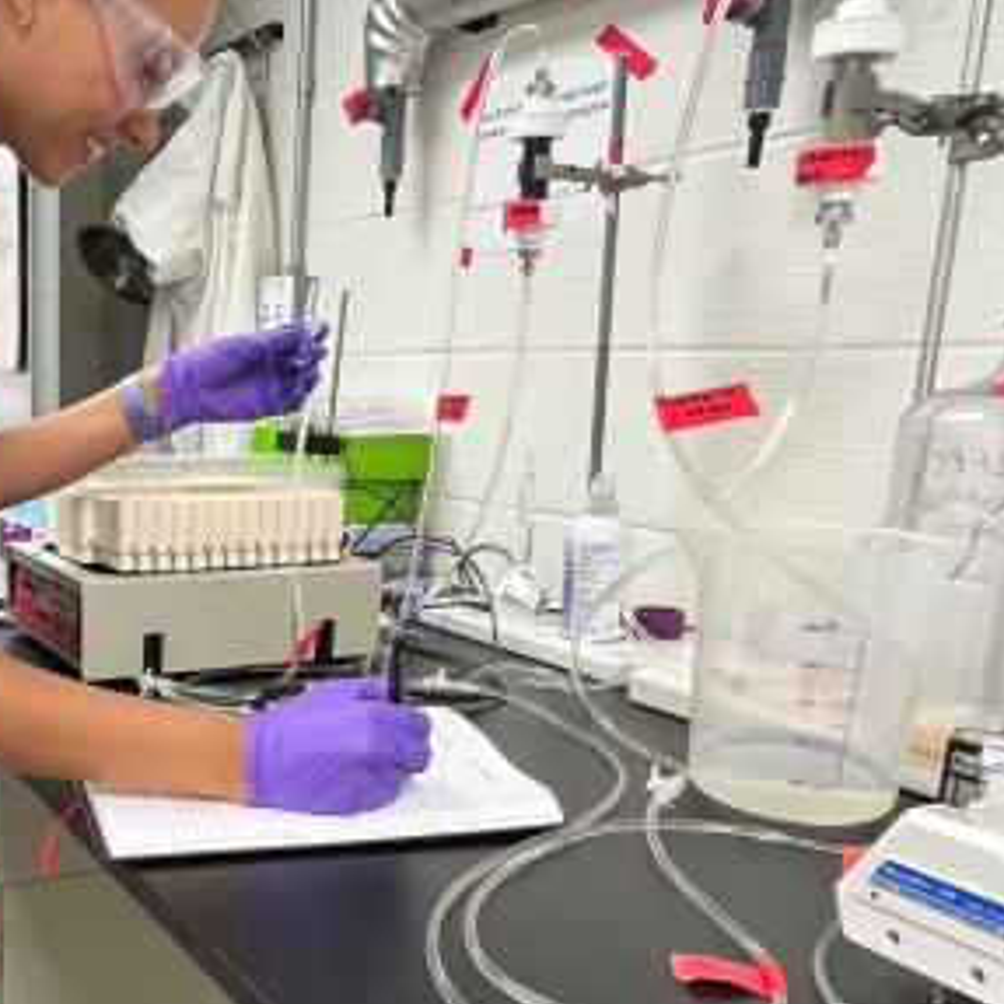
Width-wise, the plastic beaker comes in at 14.3 cm.
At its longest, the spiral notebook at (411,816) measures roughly 26.4 cm.
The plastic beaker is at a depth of 93.5 cm.
